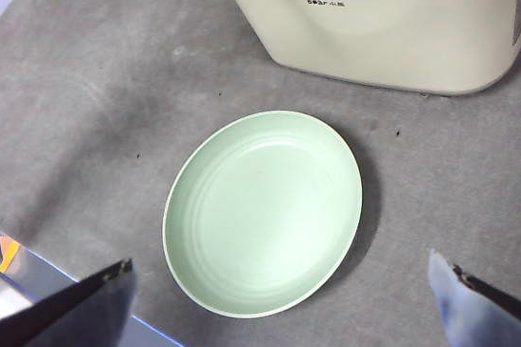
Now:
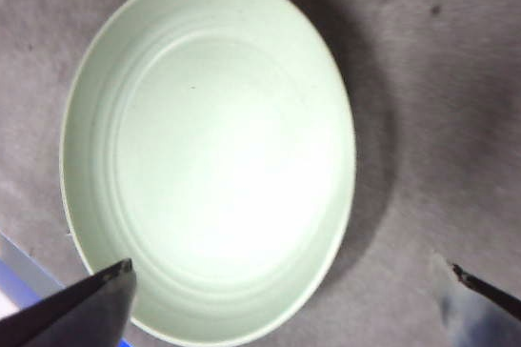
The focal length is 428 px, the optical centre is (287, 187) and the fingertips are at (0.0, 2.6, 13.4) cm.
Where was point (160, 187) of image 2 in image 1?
[230, 230]
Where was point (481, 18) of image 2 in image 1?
[420, 136]
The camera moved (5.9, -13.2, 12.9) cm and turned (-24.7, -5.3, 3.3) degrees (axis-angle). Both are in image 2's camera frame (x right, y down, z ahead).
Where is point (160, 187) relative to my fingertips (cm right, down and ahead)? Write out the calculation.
Match in image 1: (230, 230)
Lens distortion: small
Without the rotation = (230, 230) rotated by (24.7, 5.3, -3.3) degrees = (266, 43)
Disparity in y = 43 − 187 = -144 px
Pixels from centre = 43 − 187 = -144 px
Depth = (focal length × move down − pixels from centre × move ahead) / disparity = (428 × (-13.2) − (-144) × 12.9) / (-144) = (-5649.6 − (-1857.6)) / (-144) = -3792 / (-144) = 26.3 cm
Right of the camera = (x − centre x) × depth / focal length = (160 − 287) × 26.3 / 428 = -7.8 cm
Down from the camera = (y − centre y) × depth / focal length = (187 − 187) × 26.3 / 428 = 0.0 cm
Offset = (right, down, depth) − fingertips = (-7.8, 0.0, 26.3) − (0.0, 2.6, 13.4) = (-7.8, -2.6, 12.9) cm
Would the fingertips close on that exact spot? no
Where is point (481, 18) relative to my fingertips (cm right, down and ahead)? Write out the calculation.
Match in image 1: (420, 136)
Lens distortion: small
Without the rotation = (420, 136) rotated by (24.7, 5.3, -3.3) degrees = (483, -93)
Disparity in y = -93 − 18 = -111 px
Pixels from centre = -93 − 187 = -280 px
Depth = (focal length × move down − pixels from centre × move ahead) / disparity = (428 × (-13.2) − (-280) × 12.9) / (-111) = (-5649.6 − (-3612)) / (-111) = -2037.6 / (-111) = 18.4 cm
Right of the camera ≈ 8.2 cm
Down from the camera ≈ -7.2 cm
Offset = (right, down, depth) − fingertips = (8.2, -7.2, 18.4) − (0.0, 2.6, 13.4) = (8.2, -9.8, 5.0) cm
Would the fingertips close on that exact spot? no
